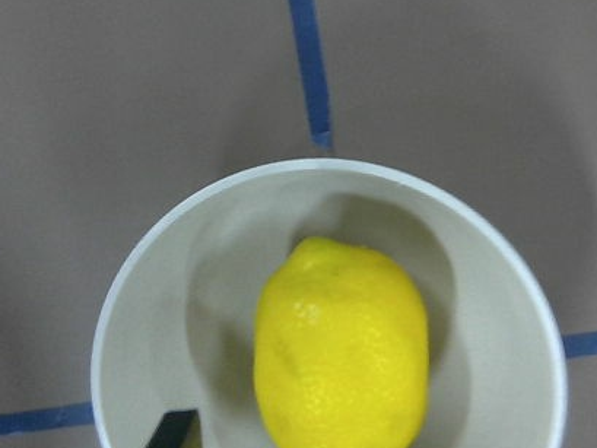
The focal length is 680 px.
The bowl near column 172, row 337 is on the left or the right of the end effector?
left

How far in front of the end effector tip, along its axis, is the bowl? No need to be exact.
9 cm

